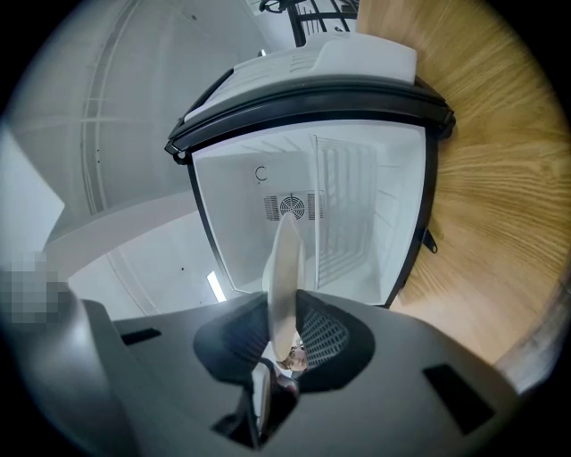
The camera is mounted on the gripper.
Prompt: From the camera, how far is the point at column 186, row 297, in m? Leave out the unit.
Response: 2.208

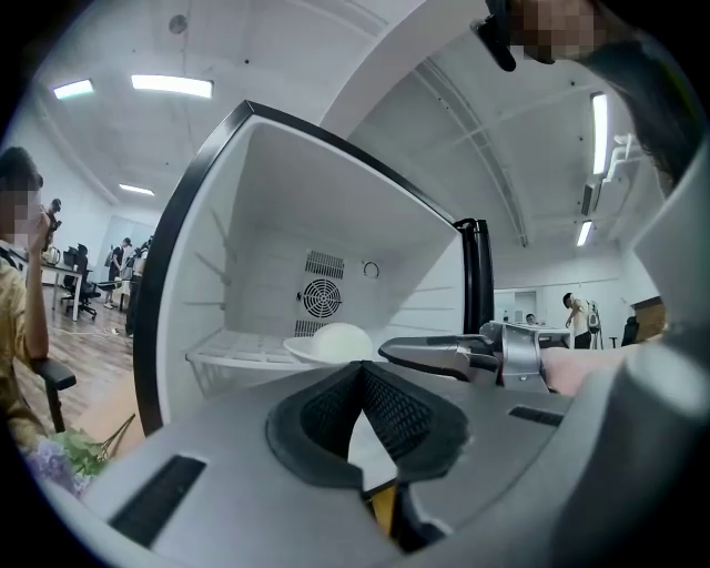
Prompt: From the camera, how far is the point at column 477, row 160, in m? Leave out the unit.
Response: 1.877

